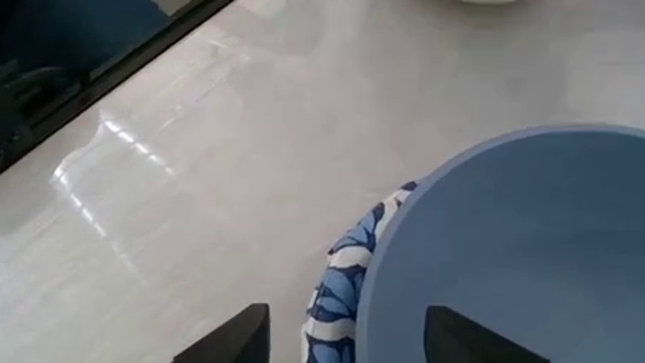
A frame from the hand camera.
**If the hand keeps moving straight where it points, how far until the fingertips are level with the blue bowl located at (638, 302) (cm)? Roughly is fine.**
around 7 centimeters

**Could you work out how far sideways the hand has to go to line up with the blue bowl (cm)? Roughly is fine.**
13 centimeters to the right

